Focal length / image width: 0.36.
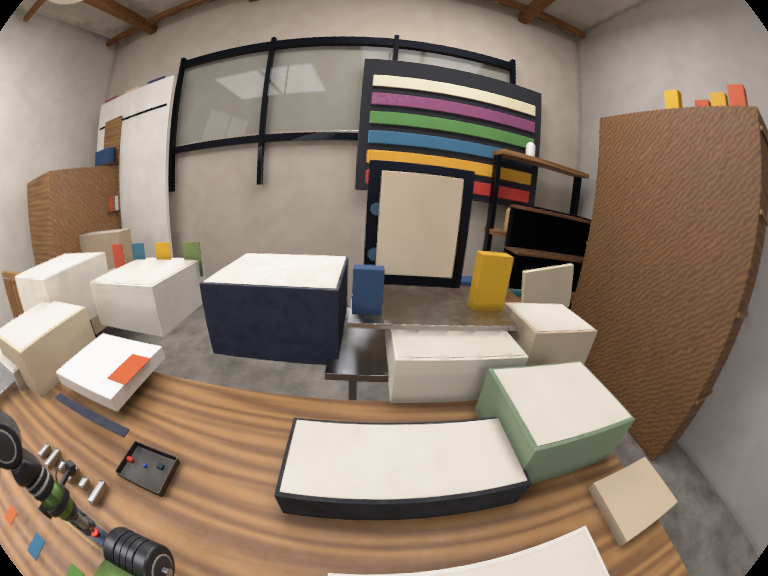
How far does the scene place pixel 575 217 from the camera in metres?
2.123

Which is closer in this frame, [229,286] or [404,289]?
[229,286]

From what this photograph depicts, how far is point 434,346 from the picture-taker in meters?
0.805

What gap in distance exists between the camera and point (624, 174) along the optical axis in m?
1.538

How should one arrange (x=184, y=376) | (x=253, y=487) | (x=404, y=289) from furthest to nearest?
(x=184, y=376)
(x=404, y=289)
(x=253, y=487)

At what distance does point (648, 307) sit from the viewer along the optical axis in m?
1.374

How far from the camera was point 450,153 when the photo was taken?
2.473 metres

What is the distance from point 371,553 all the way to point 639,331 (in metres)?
2.226

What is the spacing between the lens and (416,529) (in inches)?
16.36

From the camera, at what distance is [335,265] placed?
108.8cm

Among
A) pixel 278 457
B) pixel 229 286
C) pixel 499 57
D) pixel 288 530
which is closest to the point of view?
pixel 288 530

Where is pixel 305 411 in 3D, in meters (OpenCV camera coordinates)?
(-0.226, 0.355, 0.726)

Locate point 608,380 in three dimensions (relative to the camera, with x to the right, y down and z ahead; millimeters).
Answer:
(1872, 771, 1702)

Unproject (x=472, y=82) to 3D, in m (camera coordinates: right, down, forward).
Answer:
(0.901, -2.091, 2.196)

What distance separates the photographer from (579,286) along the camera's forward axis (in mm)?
2216

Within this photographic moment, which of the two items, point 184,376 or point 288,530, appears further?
point 184,376

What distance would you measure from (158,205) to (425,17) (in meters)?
3.631

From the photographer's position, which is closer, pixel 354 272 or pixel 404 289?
pixel 354 272

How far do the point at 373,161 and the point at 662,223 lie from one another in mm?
2019

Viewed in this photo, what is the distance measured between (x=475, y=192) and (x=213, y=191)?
2824mm

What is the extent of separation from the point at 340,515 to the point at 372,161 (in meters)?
1.086

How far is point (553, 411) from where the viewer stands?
1.761 feet

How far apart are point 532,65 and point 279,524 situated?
4062 mm
